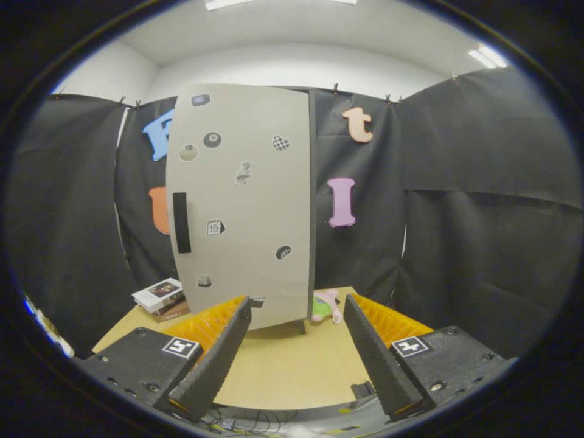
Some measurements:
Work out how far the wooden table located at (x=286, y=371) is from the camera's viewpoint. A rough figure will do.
About 15 inches.

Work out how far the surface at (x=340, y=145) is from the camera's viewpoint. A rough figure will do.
About 38 inches.

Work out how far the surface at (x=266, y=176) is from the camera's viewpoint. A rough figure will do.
About 15 inches.

